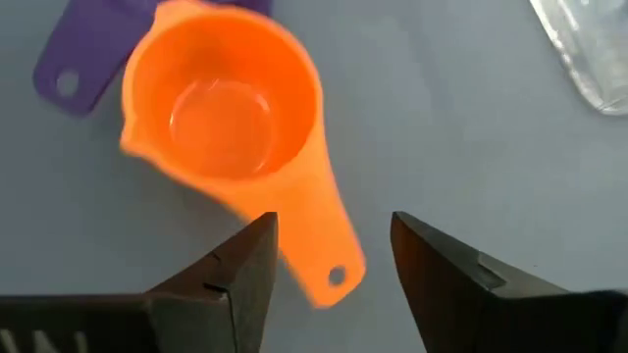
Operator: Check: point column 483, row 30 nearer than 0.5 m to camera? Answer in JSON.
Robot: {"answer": true}
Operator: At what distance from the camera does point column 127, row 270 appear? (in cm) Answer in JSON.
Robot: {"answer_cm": 16.8}
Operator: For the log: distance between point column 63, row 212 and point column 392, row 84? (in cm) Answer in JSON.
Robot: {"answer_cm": 21.1}
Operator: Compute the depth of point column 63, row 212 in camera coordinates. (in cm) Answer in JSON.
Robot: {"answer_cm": 16.9}
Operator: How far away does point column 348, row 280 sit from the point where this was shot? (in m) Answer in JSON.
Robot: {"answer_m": 0.155}
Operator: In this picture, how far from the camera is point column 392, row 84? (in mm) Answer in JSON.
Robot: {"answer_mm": 217}
